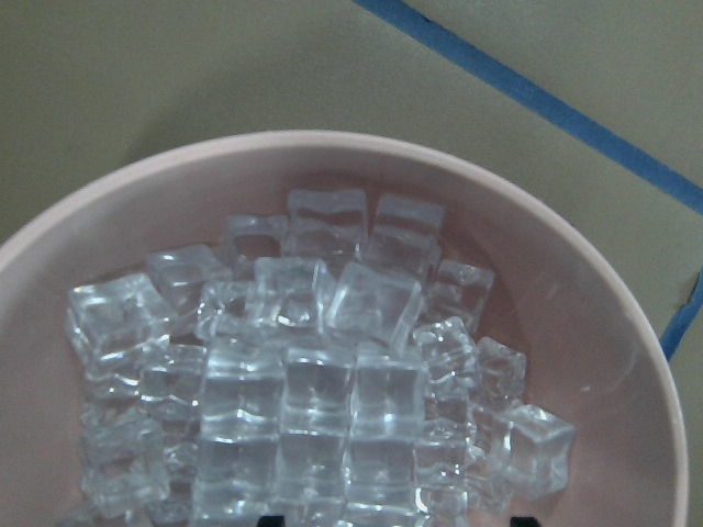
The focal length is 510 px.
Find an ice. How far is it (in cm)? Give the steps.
Location: (377, 304)
Endpoints: (334, 296), (416, 318)
Apparent size = sqrt((416 - 334)^2 + (318 - 296)^2) = 85 px
Actual size: about 2.8 cm
Distance = focal length * actual size / apparent size = 510 * 2.8 / 85 = 16.8 cm
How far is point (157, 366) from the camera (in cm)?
16.3
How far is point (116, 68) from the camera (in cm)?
19.8
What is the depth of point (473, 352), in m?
0.177
